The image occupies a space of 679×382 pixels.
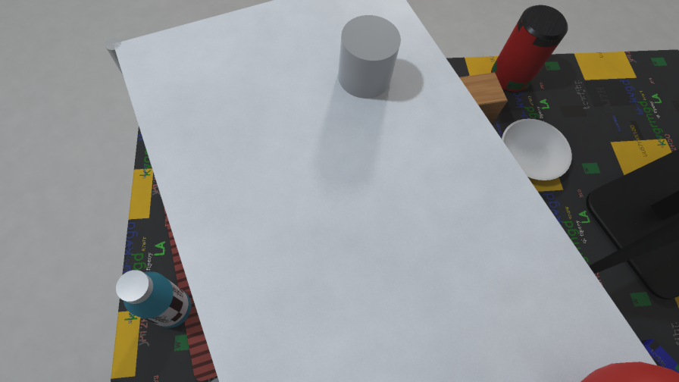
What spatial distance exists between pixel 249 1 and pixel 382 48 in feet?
6.250

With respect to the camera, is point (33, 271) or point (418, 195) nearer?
point (418, 195)

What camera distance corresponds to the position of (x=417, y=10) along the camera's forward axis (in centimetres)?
198.3

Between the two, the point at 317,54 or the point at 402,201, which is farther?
the point at 317,54

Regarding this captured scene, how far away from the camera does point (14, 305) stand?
1350 mm

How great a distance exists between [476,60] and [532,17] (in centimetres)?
13.0

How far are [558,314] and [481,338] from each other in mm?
45

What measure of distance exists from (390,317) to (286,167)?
4.14 inches

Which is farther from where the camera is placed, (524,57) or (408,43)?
(524,57)

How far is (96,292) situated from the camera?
1380 mm

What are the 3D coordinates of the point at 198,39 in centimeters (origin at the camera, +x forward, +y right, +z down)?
(29.6, -9.7, -10.4)

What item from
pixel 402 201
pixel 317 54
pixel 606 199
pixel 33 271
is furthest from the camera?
pixel 33 271

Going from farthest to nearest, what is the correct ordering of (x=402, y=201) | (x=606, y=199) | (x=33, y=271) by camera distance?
1. (x=33, y=271)
2. (x=606, y=199)
3. (x=402, y=201)

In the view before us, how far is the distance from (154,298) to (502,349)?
1.118 feet

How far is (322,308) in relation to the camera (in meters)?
0.225

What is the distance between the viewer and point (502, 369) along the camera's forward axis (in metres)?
0.218

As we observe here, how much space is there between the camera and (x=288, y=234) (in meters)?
0.241

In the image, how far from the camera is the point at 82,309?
4.451ft

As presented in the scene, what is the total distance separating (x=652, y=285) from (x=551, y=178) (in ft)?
0.611

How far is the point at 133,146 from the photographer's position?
160.6 cm

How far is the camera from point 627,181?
2.072ft

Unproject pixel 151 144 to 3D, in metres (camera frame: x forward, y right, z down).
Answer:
(0.260, -0.113, -0.028)

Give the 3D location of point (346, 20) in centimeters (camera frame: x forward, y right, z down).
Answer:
(31.0, 0.5, -12.3)
